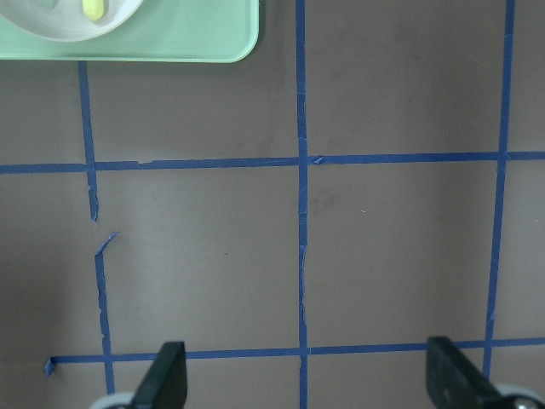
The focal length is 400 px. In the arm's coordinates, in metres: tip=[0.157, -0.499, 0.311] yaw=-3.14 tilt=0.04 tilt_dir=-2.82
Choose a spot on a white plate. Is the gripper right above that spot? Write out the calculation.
White plate: pixel (57, 20)
Going straight down, the gripper lands at: (276, 230)
Gap right in the image ≈ -0.233 m
Gap up in the image ≈ 0.237 m
Image right, in the arm's axes = (cos(yaw), sin(yaw)) = (cos(-3.14), sin(-3.14)) = (-1.000, -0.002)
Image up, in the arm's axes = (-sin(yaw), cos(yaw)) = (0.002, -1.000)
Move = gap right × image right + gap up × image up = -0.233 × (-1.000, -0.002) + 0.237 × (0.002, -1.000) = (0.233, -0.237) m
New position = tip + move = (0.157, -0.499) + (0.233, -0.237) = (0.390, -0.736) m
Length of the move = √(0.233² + (-0.237)²) = 0.332 m
Lined up (within 0.02 m)? 0.332 ≥ 0.02, so no
